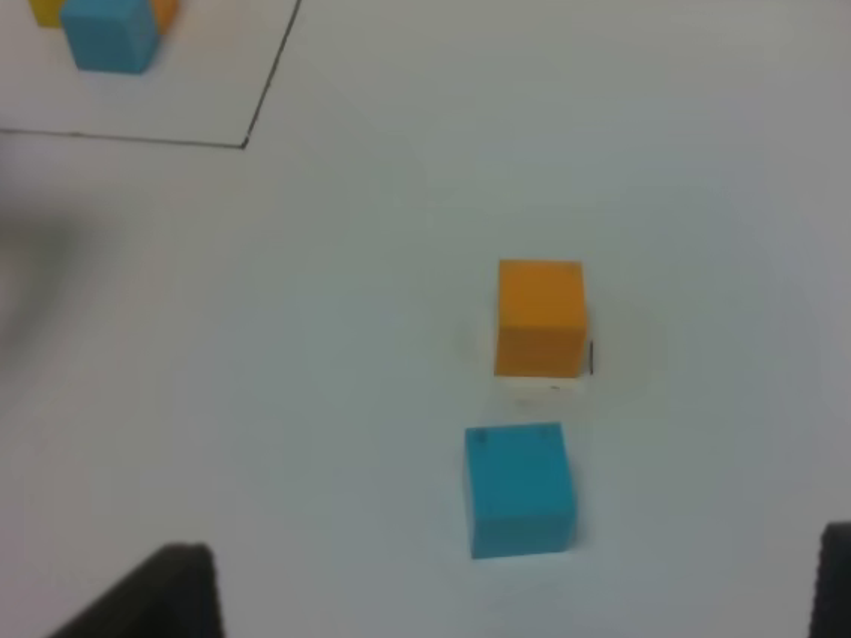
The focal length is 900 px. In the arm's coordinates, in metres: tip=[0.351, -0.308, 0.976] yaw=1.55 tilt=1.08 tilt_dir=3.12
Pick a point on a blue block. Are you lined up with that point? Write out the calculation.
Blue block: at (517, 488)
Going straight down, the gripper lands: below the picture
Gap right in the picture ≈ 0.013 m
Gap up in the picture ≈ 0.132 m
Picture right, in the arm's axes = (cos(yaw), sin(yaw)) = (cos(1.55), sin(1.55)) = (0.021, 1.000)
Picture up, in the arm's axes = (-sin(yaw), cos(yaw)) = (-1.000, 0.021)
Move = gap right × picture right + gap up × picture up = 0.013 × (0.021, 1.000) + 0.132 × (-1.000, 0.021) = (-0.132, 0.016) m
Target = tip + move = (0.351, -0.308) + (-0.132, 0.016) = (0.219, -0.292) m
Distance to move = √((-0.132)² + 0.016²) = 0.133 m
Lined up (within 0.02 m)? 0.133 ≥ 0.02, so no
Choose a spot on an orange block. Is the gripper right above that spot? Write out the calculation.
Orange block: at (539, 315)
Going straight down, the gripper lands: below the picture
Gap right in the picture ≈ 0.026 m
Gap up in the picture ≈ 0.219 m
Picture right, in the arm's axes = (cos(yaw), sin(yaw)) = (cos(1.55), sin(1.55)) = (0.021, 1.000)
Picture up, in the arm's axes = (-sin(yaw), cos(yaw)) = (-1.000, 0.021)
Move = gap right × picture right + gap up × picture up = 0.026 × (0.021, 1.000) + 0.219 × (-1.000, 0.021) = (-0.218, 0.031) m
Target = tip + move = (0.351, -0.308) + (-0.218, 0.031) = (0.133, -0.277) m
Distance to move = √((-0.218)² + 0.031²) = 0.220 m
Lined up (within 0.02 m)? 0.220 ≥ 0.02, so no
